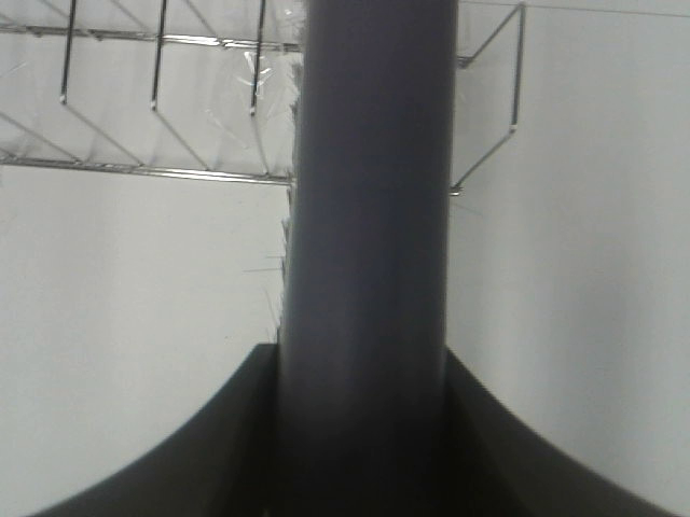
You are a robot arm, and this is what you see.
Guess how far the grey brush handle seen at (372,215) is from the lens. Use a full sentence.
From the lens, the grey brush handle seen at (372,215) is about 10.1cm away.
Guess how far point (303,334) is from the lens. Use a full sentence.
From the lens, point (303,334) is about 10.0cm away.
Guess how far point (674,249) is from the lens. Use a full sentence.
From the lens, point (674,249) is about 32.8cm away.
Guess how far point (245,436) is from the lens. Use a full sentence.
From the lens, point (245,436) is about 8.0cm away.
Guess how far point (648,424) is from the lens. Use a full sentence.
From the lens, point (648,424) is about 32.1cm away.
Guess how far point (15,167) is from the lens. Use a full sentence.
From the lens, point (15,167) is about 32.1cm away.
